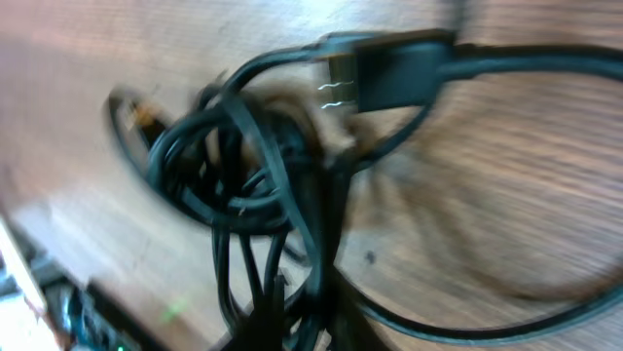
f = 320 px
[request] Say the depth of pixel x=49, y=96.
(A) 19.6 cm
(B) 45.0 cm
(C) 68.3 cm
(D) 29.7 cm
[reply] (D) 29.7 cm
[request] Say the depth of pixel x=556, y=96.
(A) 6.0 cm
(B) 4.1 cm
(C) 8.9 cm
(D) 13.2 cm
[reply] (C) 8.9 cm
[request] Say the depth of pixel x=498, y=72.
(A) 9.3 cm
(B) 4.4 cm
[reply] (A) 9.3 cm
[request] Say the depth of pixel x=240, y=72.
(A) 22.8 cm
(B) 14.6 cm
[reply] (B) 14.6 cm
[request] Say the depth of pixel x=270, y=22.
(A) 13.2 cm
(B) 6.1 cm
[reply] (A) 13.2 cm
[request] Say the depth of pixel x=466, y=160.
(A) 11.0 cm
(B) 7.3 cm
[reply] (A) 11.0 cm
